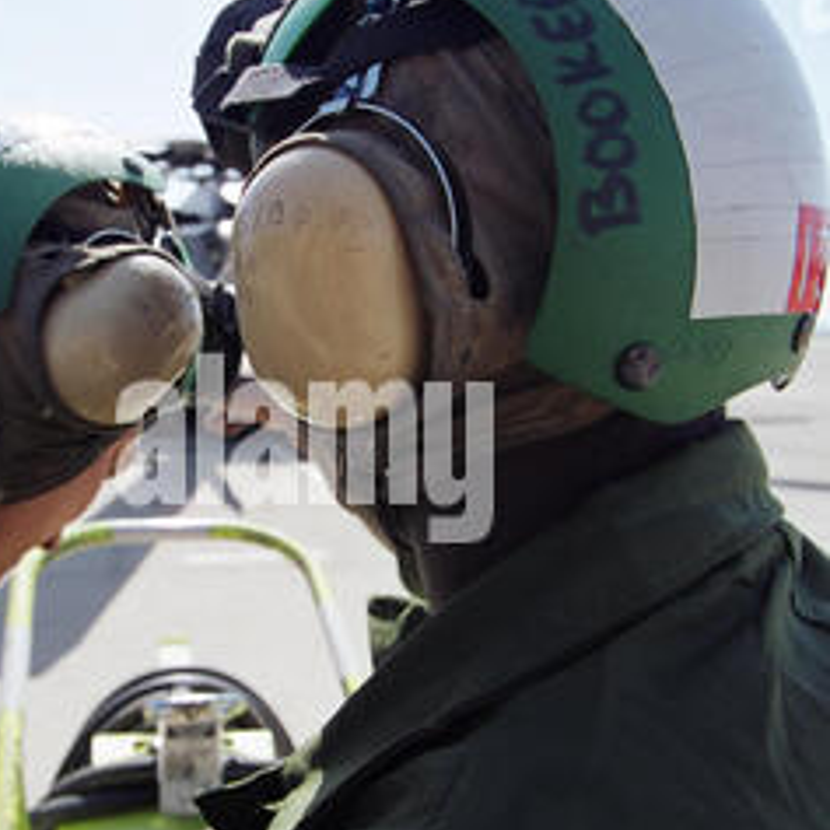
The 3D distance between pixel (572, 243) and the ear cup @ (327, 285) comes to 96 millimeters.
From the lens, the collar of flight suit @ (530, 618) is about 496 millimeters away.
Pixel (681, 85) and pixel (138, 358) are 328 millimeters apart.
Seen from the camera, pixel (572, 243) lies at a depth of 518 millimeters.
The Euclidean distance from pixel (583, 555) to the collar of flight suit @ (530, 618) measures 31 millimeters.
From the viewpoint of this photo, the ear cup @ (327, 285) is 500 millimeters away.
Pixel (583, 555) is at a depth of 502 millimeters.
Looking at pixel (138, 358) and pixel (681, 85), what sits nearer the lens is pixel (681, 85).
